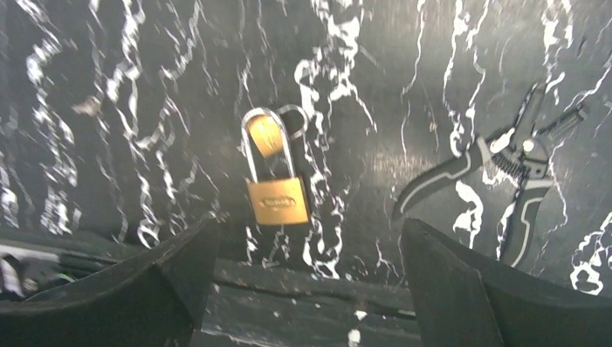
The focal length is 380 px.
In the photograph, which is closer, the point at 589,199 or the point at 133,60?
the point at 589,199

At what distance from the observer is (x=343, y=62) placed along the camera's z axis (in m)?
0.332

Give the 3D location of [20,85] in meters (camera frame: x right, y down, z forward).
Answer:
(-0.334, -0.103, 0.447)

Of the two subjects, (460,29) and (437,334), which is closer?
(437,334)

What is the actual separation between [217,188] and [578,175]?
33.3cm

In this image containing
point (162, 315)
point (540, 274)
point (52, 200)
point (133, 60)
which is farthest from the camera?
point (52, 200)

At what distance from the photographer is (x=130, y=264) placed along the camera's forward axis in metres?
0.097

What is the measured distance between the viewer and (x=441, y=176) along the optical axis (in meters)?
0.323

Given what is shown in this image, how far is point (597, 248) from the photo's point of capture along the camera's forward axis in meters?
0.311

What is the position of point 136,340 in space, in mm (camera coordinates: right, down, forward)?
(-36, 36, 81)

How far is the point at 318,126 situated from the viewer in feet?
1.163

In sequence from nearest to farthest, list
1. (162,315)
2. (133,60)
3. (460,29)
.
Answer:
(162,315) → (460,29) → (133,60)

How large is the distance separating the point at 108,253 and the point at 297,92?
0.326 m

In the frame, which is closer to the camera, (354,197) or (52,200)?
(354,197)

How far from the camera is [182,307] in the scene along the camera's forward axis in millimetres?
109

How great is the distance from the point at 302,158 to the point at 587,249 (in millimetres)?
262

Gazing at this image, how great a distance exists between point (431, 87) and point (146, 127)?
0.966 feet

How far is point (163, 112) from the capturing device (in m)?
0.399

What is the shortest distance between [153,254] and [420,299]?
0.083m

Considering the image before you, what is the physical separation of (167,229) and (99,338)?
39.5cm

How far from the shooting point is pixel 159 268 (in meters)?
0.094

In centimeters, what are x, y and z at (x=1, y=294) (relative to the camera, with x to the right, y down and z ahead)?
(-44.8, 17.7, 55.9)

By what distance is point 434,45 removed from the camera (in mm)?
307
